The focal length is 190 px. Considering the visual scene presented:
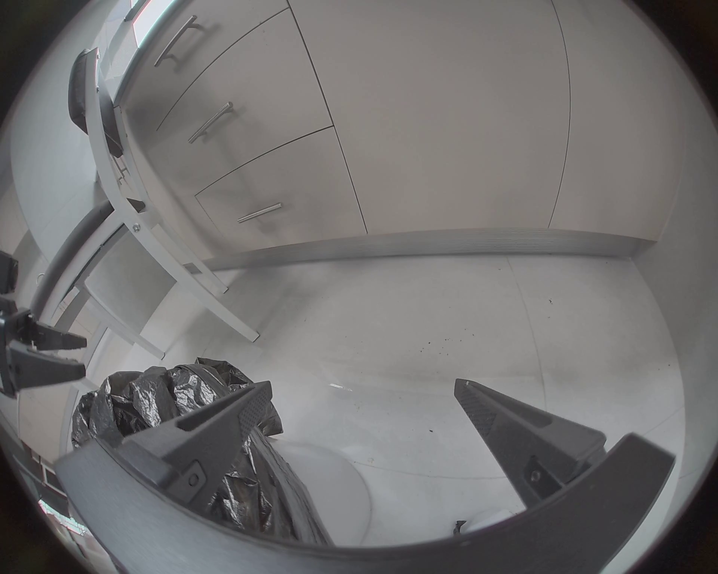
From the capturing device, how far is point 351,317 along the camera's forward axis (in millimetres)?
421

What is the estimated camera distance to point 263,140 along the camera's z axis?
28.6cm

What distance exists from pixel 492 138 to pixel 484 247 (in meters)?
0.270

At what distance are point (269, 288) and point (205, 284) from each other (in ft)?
1.551

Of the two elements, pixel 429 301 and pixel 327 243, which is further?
pixel 327 243

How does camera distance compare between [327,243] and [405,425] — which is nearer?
[405,425]

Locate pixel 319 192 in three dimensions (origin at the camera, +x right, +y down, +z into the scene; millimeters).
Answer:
(-79, -188, 359)

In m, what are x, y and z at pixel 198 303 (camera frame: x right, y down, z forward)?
(-0.680, 0.069, 0.670)

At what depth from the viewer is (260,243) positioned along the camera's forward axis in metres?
0.510

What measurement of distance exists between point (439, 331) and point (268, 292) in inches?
19.21

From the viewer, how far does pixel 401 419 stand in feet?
0.858

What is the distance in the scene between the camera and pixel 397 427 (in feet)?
0.835

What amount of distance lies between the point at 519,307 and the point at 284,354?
50.6 centimetres

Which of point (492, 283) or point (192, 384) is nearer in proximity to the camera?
point (192, 384)

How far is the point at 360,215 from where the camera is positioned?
1.252 ft

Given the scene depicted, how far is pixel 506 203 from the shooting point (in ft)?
0.914

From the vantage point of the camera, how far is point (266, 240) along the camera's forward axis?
497 millimetres

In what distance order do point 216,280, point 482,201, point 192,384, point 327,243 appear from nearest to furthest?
point 192,384 → point 482,201 → point 327,243 → point 216,280

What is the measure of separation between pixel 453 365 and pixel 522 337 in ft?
0.473

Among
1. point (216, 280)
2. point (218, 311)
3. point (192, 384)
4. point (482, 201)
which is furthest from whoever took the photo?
point (216, 280)

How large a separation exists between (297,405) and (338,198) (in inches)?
15.89

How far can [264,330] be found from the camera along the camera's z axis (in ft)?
1.523

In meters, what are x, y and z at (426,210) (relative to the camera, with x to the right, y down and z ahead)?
(0.127, -0.143, 0.338)
